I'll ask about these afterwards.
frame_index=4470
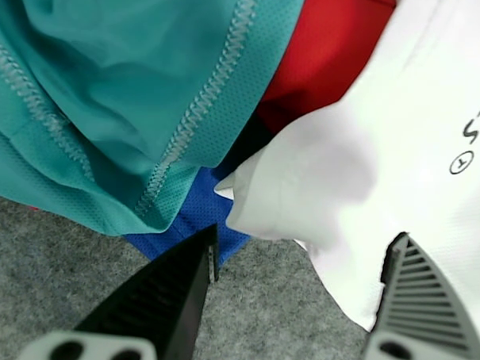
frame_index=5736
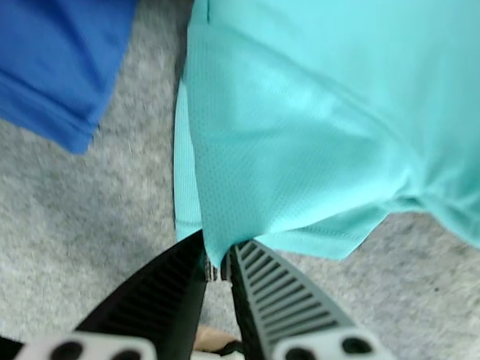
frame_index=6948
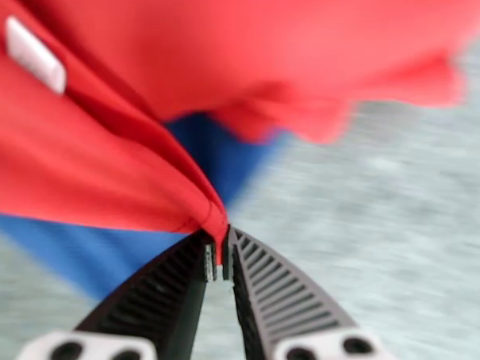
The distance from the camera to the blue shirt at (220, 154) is 12.6cm.
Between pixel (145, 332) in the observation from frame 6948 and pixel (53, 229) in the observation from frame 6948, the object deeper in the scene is pixel (53, 229) in the observation from frame 6948.
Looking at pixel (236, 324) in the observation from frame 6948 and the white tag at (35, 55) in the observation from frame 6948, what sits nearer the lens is the white tag at (35, 55) in the observation from frame 6948.
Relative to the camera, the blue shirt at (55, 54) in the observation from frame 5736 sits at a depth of 16.0cm.
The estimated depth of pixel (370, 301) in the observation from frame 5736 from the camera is 24.5cm.
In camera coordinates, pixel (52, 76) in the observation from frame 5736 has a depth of 16.5cm.
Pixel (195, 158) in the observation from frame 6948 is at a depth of 12.7cm.
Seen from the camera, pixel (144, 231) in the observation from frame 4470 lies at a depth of 13.6cm.
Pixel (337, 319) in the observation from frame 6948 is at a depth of 8.2cm.
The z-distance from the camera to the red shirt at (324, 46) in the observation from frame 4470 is 10.7cm.
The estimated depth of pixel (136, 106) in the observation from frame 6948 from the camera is 12.1cm.
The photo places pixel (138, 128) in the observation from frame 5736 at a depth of 18.3cm.
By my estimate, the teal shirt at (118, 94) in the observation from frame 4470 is 11.4cm from the camera.
